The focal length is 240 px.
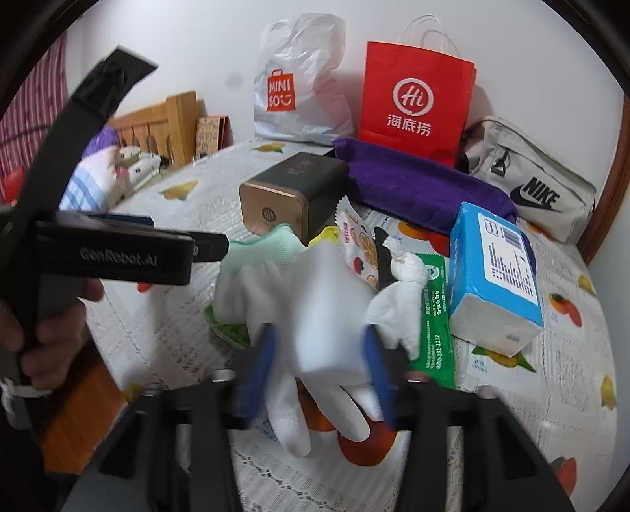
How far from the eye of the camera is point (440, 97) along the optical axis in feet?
1.142

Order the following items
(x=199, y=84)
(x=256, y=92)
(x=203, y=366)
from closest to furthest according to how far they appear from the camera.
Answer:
(x=203, y=366), (x=256, y=92), (x=199, y=84)

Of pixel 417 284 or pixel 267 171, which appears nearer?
pixel 417 284

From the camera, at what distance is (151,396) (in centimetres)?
5.9

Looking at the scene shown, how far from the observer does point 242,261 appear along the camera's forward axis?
0.565ft

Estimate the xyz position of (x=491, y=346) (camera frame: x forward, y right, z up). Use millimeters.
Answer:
(169, 153, -70)

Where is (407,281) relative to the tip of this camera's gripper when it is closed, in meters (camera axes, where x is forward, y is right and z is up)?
(0.030, 0.059, 0.028)

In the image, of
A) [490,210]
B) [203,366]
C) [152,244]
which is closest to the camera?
[152,244]

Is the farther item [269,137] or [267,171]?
[269,137]

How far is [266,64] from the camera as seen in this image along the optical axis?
395 mm

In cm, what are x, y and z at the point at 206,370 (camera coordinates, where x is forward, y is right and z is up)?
(14.8, -8.1, -7.3)

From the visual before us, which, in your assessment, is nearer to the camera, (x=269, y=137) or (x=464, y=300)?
(x=464, y=300)

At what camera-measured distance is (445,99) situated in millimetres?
345

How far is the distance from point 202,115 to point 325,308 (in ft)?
3.459

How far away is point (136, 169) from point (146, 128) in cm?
25.0

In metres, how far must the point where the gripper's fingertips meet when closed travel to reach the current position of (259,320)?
0.042

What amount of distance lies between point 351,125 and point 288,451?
0.596 meters

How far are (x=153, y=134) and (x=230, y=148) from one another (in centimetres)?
84.4

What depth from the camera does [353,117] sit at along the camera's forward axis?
521 millimetres

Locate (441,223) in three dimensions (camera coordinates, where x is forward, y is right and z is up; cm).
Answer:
(28.0, 15.6, 5.7)

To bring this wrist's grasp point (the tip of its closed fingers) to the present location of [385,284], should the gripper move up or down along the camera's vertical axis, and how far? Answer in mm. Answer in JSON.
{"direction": "up", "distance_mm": 25}

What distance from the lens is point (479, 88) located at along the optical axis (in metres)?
0.362

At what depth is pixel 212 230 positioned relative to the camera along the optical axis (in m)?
0.263

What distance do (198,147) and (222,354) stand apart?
96.0cm

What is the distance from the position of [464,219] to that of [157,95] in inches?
56.06

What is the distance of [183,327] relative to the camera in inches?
6.67

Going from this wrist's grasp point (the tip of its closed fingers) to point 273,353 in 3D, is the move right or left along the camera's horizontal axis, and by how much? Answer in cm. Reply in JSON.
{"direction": "left", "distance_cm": 2.1}
